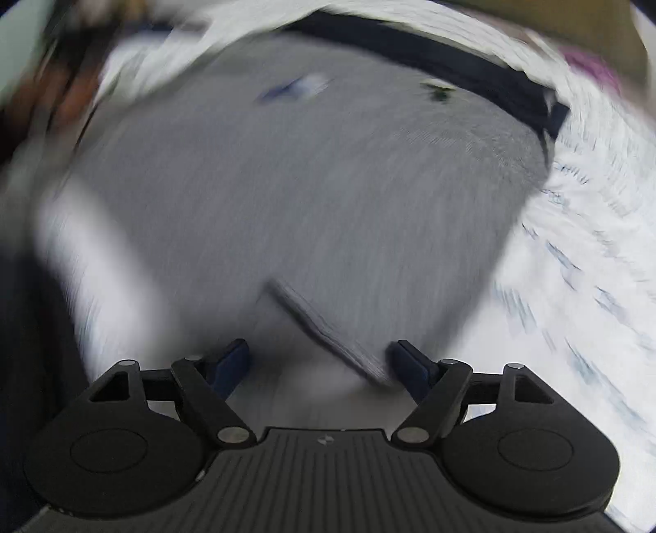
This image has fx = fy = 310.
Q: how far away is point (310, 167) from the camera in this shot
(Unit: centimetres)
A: 20.2 cm
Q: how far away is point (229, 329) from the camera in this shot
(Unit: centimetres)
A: 14.9 cm
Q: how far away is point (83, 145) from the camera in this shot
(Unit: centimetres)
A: 23.9 cm
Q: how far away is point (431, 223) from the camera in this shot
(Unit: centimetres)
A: 18.3 cm
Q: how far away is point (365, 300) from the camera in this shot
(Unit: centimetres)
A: 15.8 cm
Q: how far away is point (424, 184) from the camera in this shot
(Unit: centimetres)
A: 19.8 cm
